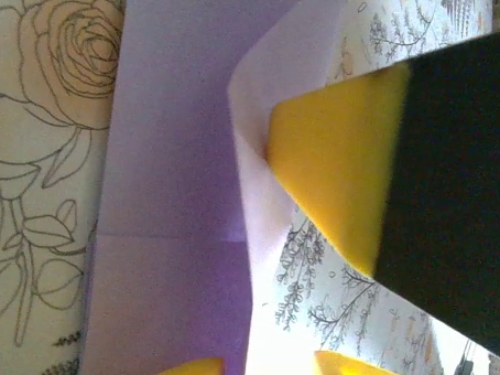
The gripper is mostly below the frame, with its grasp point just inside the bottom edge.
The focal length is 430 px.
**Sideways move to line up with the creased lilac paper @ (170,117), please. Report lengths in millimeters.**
left by 22

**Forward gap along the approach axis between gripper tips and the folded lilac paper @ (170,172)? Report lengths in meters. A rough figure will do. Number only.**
0.02

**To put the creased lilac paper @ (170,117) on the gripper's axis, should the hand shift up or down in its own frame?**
up

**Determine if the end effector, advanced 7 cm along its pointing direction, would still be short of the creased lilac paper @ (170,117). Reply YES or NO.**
NO

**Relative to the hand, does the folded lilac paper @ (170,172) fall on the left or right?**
left

